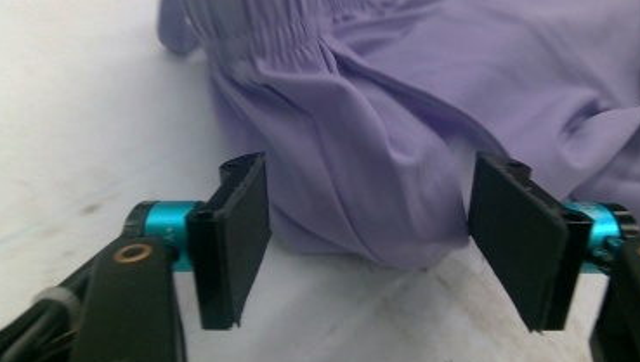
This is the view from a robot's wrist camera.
Is pixel (205, 250) at a shallower depth than pixel (269, 47)? Yes or no?
Answer:
yes
Estimate the distance from the camera to pixel (429, 310). A rough figure will do. Write numbers in words.
Answer:
twelve centimetres
Need depth of pixel (274, 284) from the camera. A rough figure will do. Write numbers in words.
Answer:
twelve centimetres
Measure the straight-line distance from pixel (66, 271) to pixel (205, 250). A rough figure will do. Write numbers in words.
Answer:
seven centimetres
Checking: how far is pixel (359, 167) from my camera right now? A rough figure will do. Write numbers in words.
Answer:
nine centimetres
what is distance of pixel (118, 118) to the camera
A rough figure will do. Write numbers in words.
Answer:
fourteen centimetres
What's the range from the camera to pixel (66, 271)? A rough figure will do. Write numbers in words.
Answer:
eleven centimetres
